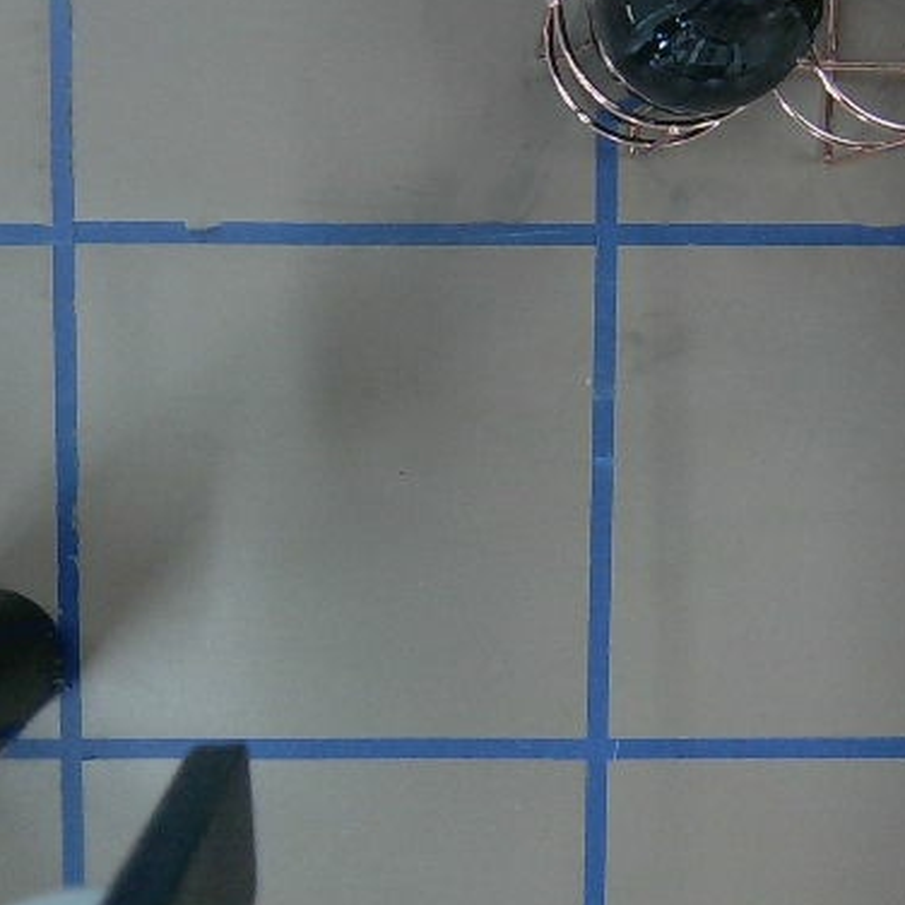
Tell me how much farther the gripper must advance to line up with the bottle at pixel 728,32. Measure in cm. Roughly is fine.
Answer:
17 cm
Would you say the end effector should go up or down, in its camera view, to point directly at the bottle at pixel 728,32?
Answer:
Up
